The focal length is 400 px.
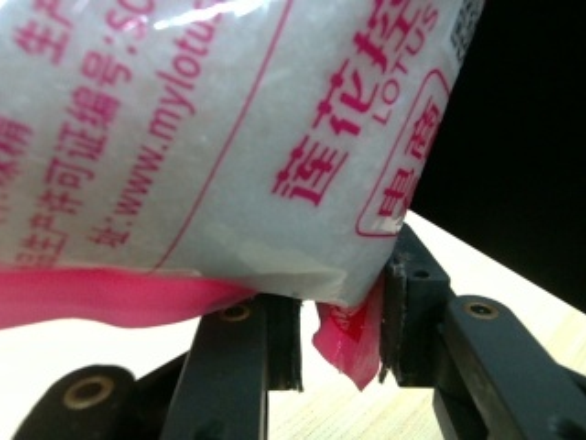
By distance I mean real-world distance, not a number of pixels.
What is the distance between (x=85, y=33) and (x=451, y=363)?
0.074 metres

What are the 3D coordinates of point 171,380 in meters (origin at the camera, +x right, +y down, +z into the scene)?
(-0.020, 0.027, 0.066)

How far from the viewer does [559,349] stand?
9.22 inches

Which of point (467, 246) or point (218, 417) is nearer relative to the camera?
point (218, 417)

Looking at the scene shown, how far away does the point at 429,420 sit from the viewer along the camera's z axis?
0.556 feet

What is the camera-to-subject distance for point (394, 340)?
0.258ft

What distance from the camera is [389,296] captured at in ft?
0.262

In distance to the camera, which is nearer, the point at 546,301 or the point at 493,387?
the point at 493,387

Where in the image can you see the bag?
(189, 138)

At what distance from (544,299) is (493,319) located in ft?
0.850

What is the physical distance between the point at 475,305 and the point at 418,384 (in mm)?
21

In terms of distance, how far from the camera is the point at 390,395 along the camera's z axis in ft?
0.580

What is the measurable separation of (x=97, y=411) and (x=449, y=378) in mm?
58

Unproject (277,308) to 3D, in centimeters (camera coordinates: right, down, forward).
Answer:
(-0.3, 1.7, 7.6)

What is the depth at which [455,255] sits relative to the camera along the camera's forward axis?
302mm

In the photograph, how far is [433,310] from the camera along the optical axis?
0.075 metres

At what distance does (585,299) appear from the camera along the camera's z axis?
0.898ft

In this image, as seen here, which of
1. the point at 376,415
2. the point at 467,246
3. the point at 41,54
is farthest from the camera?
the point at 467,246
